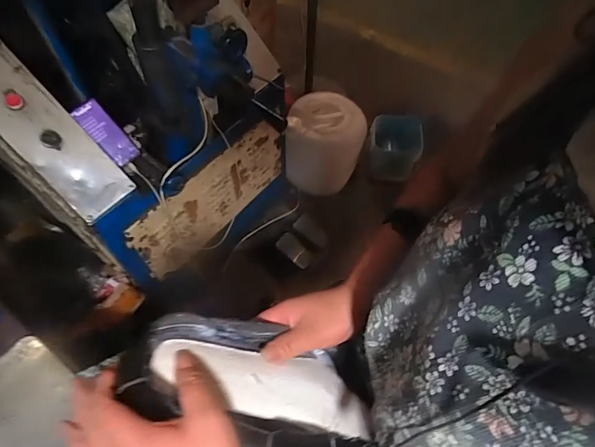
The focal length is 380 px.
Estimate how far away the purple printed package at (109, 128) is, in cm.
88.0
